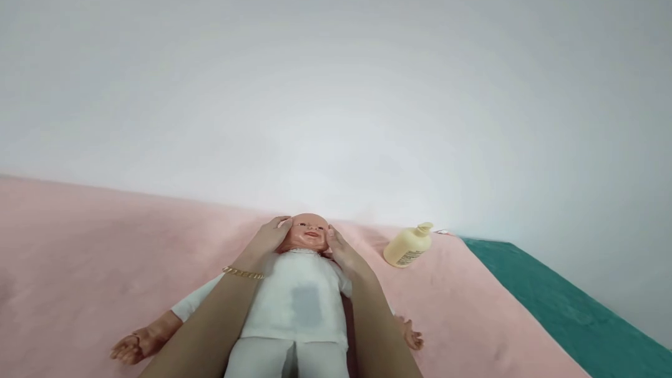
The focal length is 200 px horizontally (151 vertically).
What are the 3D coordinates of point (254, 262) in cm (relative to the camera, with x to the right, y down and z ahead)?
(-12.0, 14.4, 30.1)

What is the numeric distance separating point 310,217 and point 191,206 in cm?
34.5

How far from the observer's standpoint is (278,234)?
353mm

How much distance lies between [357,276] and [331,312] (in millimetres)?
73

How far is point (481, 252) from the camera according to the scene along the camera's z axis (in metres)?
0.668

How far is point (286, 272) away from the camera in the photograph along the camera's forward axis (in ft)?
1.071

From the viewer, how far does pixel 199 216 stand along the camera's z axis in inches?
19.40

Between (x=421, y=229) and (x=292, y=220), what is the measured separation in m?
0.283

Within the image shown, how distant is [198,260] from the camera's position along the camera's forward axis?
383 mm

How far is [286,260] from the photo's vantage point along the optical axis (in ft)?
1.146

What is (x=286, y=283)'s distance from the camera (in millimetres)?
311

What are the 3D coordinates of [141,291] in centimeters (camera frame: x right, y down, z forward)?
(-29.8, 20.7, 31.9)

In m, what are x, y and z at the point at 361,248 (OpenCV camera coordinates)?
(0.068, 0.207, 0.527)

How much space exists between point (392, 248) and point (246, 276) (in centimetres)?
34.1

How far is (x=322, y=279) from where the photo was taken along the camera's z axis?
0.338 meters

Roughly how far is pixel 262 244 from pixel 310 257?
100 millimetres

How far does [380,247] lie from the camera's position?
21.10 inches
